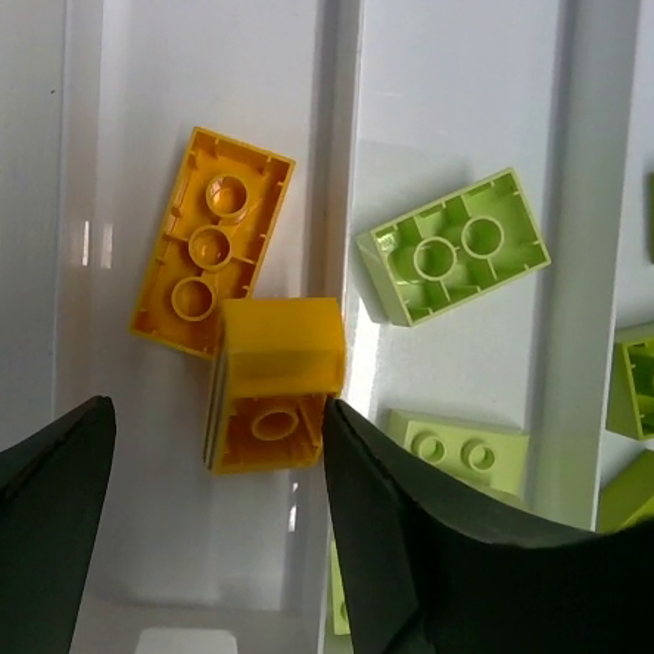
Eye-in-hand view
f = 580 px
Tapping the divider at 339,133 on its right side as the camera sees it: will that move the divider at 339,133 away from the green bricks at 454,248?
Options: yes | no
yes
Put a dot at the midpoint of the small yellow brick at 276,383 and the green bricks at 454,248: is the small yellow brick at 276,383 to the dot's right or left?
Options: right | left
left
